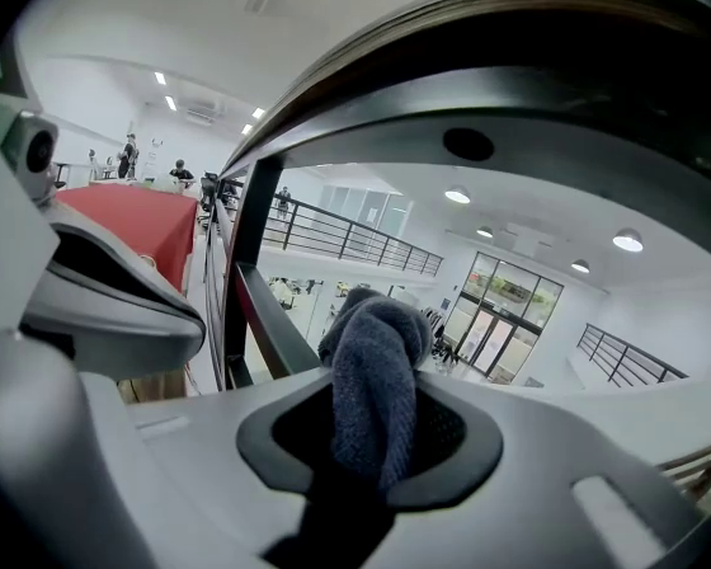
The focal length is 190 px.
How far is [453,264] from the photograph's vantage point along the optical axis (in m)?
7.161

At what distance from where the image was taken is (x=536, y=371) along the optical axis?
471.7 centimetres

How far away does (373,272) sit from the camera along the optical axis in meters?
4.643

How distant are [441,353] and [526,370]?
3.294 meters

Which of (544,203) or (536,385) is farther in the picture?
(536,385)

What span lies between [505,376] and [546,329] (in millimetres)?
2327

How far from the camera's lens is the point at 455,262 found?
7122mm

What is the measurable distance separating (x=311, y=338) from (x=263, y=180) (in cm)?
457.4

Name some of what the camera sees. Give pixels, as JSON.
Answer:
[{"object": "dark blue-grey knitted cloth", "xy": [375, 334]}]

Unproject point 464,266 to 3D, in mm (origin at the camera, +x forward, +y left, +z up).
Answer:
(6915, -4315, 717)

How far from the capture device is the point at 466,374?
244.93 inches

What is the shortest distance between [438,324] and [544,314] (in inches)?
157.62

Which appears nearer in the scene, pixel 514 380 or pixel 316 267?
pixel 316 267

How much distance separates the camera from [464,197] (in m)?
2.969

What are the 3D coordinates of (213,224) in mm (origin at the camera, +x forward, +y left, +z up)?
(1240, 1062, 435)

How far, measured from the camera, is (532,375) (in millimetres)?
4808

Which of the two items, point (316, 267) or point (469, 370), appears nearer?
point (316, 267)

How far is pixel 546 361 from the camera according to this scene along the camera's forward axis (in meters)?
4.501
